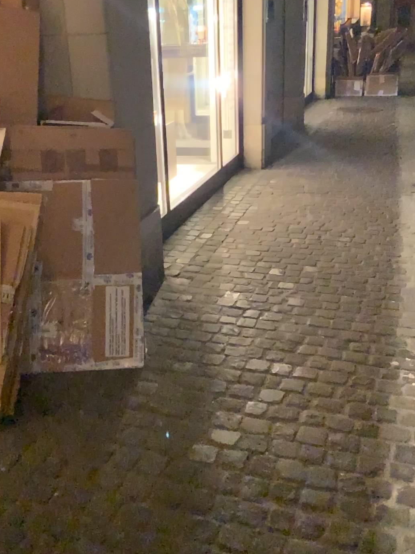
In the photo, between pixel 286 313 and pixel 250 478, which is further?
pixel 286 313

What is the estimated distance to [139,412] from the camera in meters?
2.42

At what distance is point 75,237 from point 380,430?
4.67 feet

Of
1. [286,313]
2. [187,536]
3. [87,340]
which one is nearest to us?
[187,536]

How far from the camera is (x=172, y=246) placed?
4211 millimetres

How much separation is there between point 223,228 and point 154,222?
1.15m

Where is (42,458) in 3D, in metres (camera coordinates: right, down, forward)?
(-0.56, 0.61, 2.16)

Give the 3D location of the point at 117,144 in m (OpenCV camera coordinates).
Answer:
(-0.39, -0.57, 2.74)

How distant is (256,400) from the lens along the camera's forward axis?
2.48 metres

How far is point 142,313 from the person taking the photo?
3.16m

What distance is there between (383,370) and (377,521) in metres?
0.89

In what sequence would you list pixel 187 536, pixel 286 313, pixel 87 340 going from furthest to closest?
pixel 286 313, pixel 87 340, pixel 187 536

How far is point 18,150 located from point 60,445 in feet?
4.13

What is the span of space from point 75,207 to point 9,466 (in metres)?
1.08

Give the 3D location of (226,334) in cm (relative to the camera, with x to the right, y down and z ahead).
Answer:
(9, 27, 301)

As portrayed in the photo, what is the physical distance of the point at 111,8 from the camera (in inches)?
109

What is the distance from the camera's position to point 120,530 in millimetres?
1864

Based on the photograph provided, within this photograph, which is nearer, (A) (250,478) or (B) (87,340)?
(A) (250,478)

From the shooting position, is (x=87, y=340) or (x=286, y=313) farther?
(x=286, y=313)

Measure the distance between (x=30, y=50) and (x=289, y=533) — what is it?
2.17 metres

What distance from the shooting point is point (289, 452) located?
7.19 feet

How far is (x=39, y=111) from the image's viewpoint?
111 inches

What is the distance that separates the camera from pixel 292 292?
11.3 ft
